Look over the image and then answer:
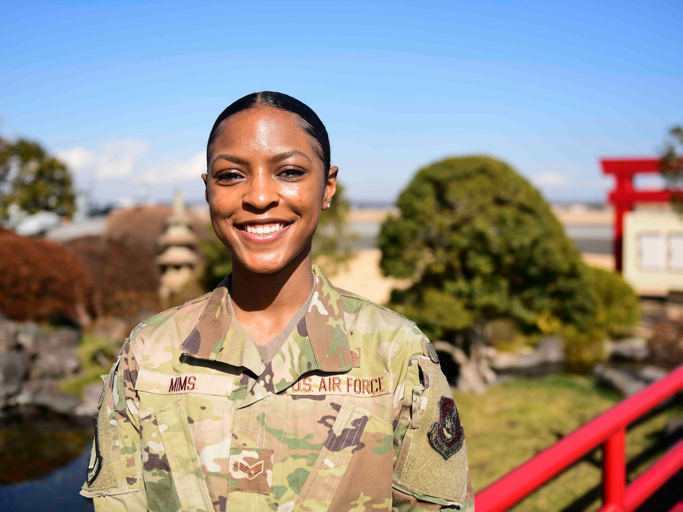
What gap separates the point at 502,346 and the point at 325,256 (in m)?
4.04

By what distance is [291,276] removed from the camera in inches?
62.3

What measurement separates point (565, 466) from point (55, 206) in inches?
1086

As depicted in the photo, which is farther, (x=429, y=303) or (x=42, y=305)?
(x=42, y=305)

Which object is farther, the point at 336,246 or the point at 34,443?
the point at 336,246

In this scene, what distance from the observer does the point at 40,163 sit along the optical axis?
961 inches

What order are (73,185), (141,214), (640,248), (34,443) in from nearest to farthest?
(34,443)
(640,248)
(141,214)
(73,185)

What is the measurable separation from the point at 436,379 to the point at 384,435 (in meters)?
0.20

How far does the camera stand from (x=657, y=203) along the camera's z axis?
16.6 metres

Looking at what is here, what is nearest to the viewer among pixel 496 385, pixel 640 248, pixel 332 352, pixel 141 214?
pixel 332 352

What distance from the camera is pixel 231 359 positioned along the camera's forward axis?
1.47 meters

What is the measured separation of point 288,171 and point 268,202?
0.37 feet

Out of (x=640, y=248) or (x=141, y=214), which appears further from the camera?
(x=141, y=214)

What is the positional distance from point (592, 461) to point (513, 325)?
474 cm

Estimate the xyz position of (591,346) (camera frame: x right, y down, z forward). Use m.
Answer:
(4.79, 1.73, 10.56)

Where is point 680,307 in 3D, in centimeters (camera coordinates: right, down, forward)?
(844, 129, 1378)

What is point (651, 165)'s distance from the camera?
14683 millimetres

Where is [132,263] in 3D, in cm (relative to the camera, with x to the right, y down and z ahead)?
(-572, 20, 1471)

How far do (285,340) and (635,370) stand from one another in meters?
9.58

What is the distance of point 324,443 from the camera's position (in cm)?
142

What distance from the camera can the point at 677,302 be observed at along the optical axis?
1427cm

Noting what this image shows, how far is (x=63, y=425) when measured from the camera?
834 centimetres

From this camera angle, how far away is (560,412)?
27.5 ft
